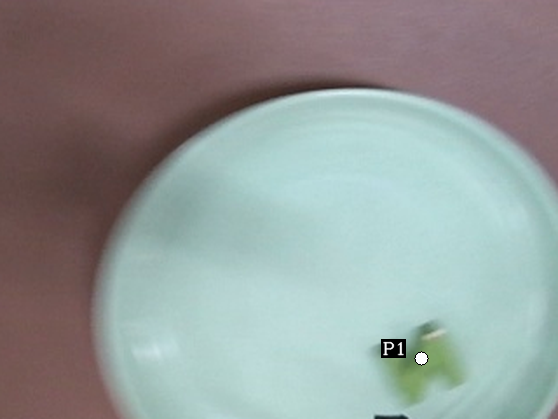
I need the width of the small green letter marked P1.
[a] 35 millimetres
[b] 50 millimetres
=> [a]
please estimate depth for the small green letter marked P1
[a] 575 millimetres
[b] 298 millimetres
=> [b]
